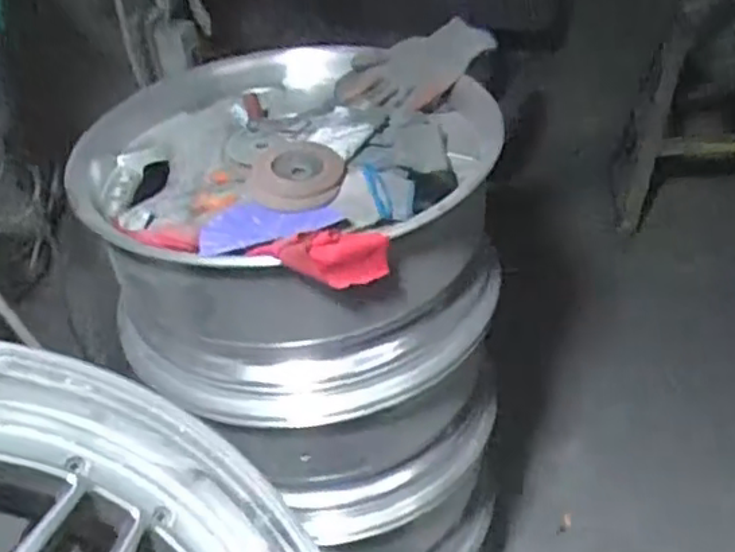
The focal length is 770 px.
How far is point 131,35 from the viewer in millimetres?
1082

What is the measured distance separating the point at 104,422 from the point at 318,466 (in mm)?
429

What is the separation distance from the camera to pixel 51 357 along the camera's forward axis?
0.501 meters

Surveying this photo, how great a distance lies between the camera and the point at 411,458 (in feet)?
3.146

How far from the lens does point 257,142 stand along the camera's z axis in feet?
2.778

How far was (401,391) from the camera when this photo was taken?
0.869 meters

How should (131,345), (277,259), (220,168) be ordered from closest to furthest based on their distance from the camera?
(277,259) < (220,168) < (131,345)

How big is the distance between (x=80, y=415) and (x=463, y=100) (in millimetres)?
593

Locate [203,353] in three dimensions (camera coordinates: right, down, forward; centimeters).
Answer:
(-17.4, 8.2, 82.9)

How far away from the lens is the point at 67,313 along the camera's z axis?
3.586ft

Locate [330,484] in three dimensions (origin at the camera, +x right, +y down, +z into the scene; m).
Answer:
(-0.044, 0.247, 0.924)

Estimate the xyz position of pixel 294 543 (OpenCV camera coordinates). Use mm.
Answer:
(-48, 176, 514)

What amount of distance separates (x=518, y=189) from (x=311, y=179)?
46.11 inches

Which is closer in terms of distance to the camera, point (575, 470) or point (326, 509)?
point (326, 509)

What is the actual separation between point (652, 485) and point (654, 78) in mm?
849

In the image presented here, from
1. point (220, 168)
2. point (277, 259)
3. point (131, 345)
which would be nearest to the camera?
point (277, 259)

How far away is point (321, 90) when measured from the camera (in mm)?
1020

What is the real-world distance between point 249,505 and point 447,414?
0.481 meters

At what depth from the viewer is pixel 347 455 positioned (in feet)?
2.979

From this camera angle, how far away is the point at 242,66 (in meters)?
1.024

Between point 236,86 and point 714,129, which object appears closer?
point 236,86

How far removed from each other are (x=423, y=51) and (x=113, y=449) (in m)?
0.642

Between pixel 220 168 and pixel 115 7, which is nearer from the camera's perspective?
pixel 220 168
